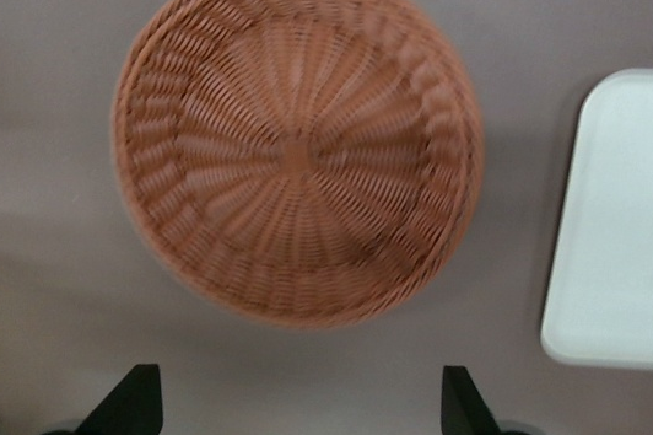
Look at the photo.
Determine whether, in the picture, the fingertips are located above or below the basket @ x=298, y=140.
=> The fingertips appear below the basket @ x=298, y=140 in the picture.
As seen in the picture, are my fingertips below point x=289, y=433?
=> No.
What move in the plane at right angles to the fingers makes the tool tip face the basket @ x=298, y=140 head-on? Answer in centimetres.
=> Shift it 2.2 centimeters to the left and 7.6 centimeters up.
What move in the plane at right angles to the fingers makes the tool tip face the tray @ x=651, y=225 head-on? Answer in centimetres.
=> Shift it 28.4 centimeters to the right and 0.4 centimeters up.
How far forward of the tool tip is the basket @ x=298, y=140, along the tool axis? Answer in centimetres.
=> Roughly 26.0 centimeters ahead of the tips.
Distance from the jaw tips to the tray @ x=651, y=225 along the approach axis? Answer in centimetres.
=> 25.1 centimeters ahead.
